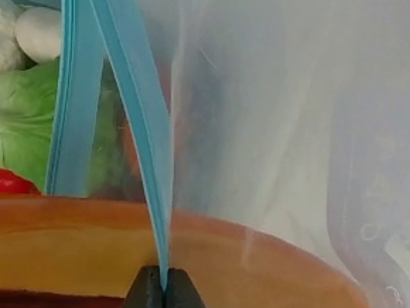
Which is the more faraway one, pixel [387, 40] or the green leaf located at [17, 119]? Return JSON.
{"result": "green leaf located at [17, 119]"}
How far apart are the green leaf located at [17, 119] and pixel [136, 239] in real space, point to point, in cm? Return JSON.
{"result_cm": 34.3}
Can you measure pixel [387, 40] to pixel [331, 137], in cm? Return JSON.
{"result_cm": 7.2}
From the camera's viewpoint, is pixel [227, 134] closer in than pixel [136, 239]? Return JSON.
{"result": false}
